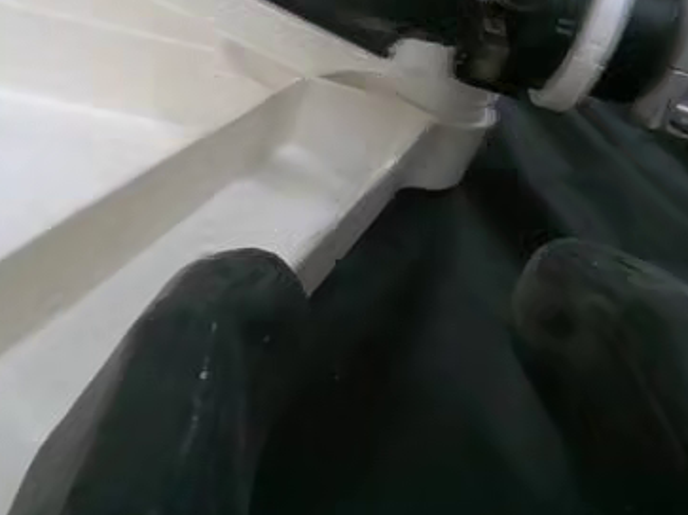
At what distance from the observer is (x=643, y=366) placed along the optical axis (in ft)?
0.23

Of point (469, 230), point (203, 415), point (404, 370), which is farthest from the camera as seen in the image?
point (469, 230)

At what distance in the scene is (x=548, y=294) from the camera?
0.09 meters

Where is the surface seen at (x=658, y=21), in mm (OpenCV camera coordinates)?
(103, -77, 244)

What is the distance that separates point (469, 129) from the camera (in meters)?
0.33

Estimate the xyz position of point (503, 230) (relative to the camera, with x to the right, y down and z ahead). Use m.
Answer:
(0.073, -0.013, 0.347)

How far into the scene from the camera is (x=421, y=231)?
0.32 meters

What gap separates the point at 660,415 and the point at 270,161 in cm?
24.2

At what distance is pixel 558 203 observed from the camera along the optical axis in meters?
0.40

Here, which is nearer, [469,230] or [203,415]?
[203,415]

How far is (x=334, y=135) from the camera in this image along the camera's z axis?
308 millimetres

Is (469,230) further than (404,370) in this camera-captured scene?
Yes

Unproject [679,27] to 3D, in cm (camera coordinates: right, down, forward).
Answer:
(11.1, -7.6, 24.6)

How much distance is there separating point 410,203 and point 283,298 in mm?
248

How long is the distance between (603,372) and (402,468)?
155 millimetres

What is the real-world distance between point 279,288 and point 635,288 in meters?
0.04

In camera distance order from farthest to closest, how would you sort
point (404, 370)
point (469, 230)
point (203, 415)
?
1. point (469, 230)
2. point (404, 370)
3. point (203, 415)

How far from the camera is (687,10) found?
0.25 meters

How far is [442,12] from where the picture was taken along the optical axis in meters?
0.23

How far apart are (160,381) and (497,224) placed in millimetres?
300

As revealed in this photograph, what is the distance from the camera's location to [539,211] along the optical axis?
37.9 cm
